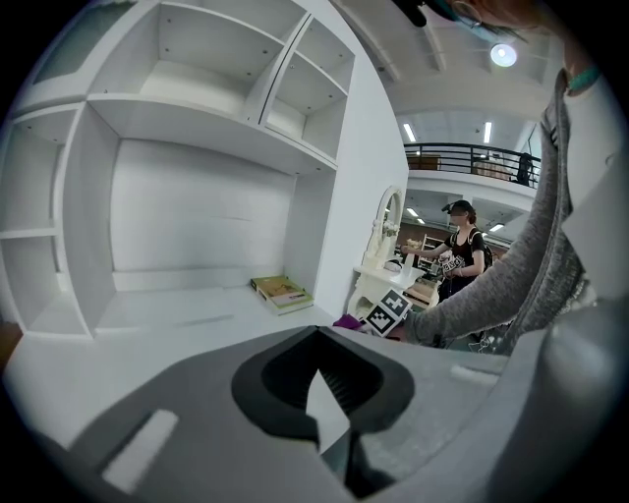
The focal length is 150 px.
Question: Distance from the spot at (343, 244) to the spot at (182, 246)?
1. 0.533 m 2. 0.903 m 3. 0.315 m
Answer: 2

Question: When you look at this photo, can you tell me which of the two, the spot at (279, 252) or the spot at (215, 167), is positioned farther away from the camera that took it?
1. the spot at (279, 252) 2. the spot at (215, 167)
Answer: 1

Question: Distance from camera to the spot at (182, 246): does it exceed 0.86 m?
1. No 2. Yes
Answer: 1

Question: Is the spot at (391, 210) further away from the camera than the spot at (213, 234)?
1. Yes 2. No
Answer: 1

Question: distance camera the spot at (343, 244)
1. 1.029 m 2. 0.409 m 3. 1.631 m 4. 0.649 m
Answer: 1

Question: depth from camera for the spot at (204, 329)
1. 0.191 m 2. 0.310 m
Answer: 2

